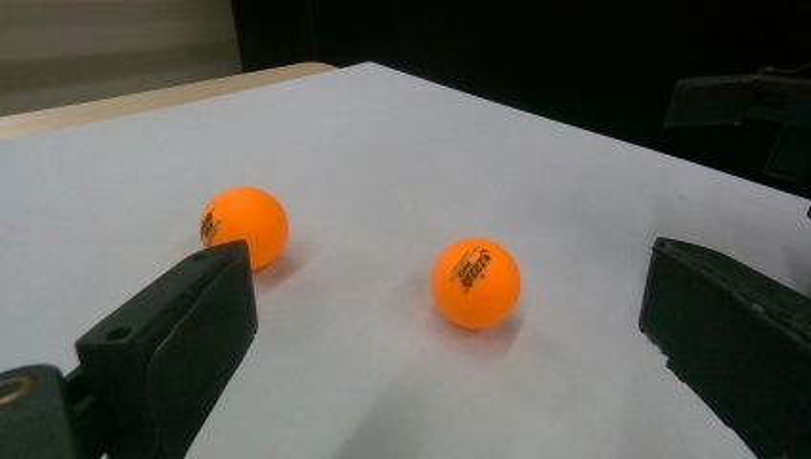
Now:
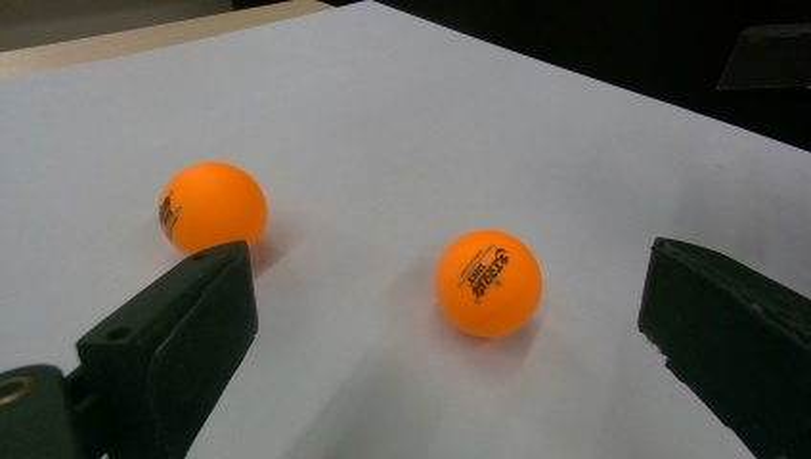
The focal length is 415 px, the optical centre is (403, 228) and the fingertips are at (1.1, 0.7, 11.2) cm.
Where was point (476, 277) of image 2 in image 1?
[464, 272]
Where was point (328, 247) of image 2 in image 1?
[338, 260]
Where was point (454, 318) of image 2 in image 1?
[447, 311]
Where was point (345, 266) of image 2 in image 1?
[353, 275]
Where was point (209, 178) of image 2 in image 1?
[243, 199]
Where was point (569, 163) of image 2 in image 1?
[550, 193]
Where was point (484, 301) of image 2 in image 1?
[472, 291]
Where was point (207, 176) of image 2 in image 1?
[242, 197]
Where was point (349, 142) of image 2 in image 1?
[356, 176]
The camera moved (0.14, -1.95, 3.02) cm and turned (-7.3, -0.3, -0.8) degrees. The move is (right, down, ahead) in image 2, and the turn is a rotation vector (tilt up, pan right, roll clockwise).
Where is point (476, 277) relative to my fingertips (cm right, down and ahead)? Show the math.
Match in image 1: (464, 272)
Lens distortion: small
With the camera's turn undone = (464, 272) rotated by (7.3, 0.3, 0.8) degrees = (466, 220)
Disparity in y = 220 − 277 = -57 px
Pixels from centre = 220 − 228 = -8 px
Depth = (focal length × move down − pixels from centre × move ahead) / disparity = (415 × (-1.95) − (-8) × 3.02) / (-57) = (-809.25 − (-24.16)) / (-57) = -785.09 / (-57) = 13.8 cm
Right of the camera = (x − centre x) × depth / focal length = (476 − 403) × 13.8 / 415 = 2.4 cm
Down from the camera = (y − centre y) × depth / focal length = (277 − 228) × 13.8 / 415 = 1.6 cm
From the fingertips = (right, down, depth) − fingertips = (2.4, 1.6, 13.8) − (1.1, 0.7, 11.2) = (1.3, 0.9, 2.6) cm
Would the fingertips close on that exact spot? no
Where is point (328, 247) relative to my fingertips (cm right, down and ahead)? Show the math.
Match in image 1: (338, 260)
Lens distortion: small
With the camera's turn undone = (338, 260) rotated by (7.3, 0.3, 0.8) degrees = (340, 206)
Disparity in y = 206 − 247 = -41 px
Pixels from centre = 206 − 228 = -22 px
Depth = (focal length × move down − pixels from centre × move ahead) / disparity = (415 × (-1.95) − (-22) × 3.02) / (-41) = (-809.25 − (-66.44)) / (-41) = -742.81 / (-41) = 18.1 cm
Right of the camera = (x − centre x) × depth / focal length = (328 − 403) × 18.1 / 415 = -3.3 cm
Down from the camera = (y − centre y) × depth / focal length = (247 − 228) × 18.1 / 415 = 0.8 cm
From the fingertips = (right, down, depth) − fingertips = (-3.3, 0.8, 18.1) − (1.1, 0.7, 11.2) = (-4.4, 0.1, 6.9) cm
Would the fingertips close on that exact spot? no
